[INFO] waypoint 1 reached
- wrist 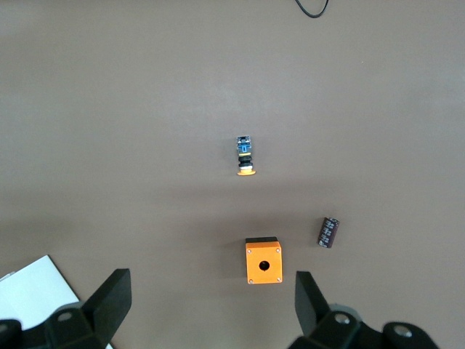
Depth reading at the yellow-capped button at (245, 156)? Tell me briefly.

579mm.

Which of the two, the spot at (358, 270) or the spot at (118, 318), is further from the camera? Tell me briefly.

It would be the spot at (358, 270).

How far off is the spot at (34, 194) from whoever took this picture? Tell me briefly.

Estimated at 629mm.

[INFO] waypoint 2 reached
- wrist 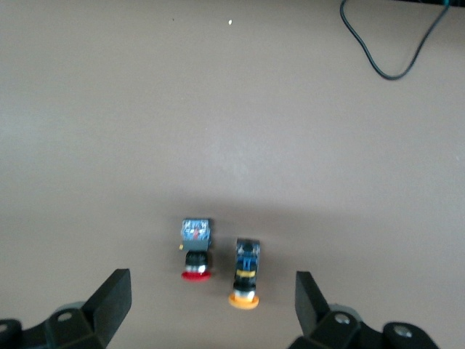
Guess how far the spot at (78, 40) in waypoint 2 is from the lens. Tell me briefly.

About 397mm.

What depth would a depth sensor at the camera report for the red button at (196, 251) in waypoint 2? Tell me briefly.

About 357mm from the camera.

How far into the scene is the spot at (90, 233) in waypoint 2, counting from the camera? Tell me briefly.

Looks like 392mm.

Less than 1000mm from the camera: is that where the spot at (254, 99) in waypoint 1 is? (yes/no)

Yes.

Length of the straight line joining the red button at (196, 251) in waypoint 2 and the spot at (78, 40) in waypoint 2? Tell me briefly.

I get 339mm.

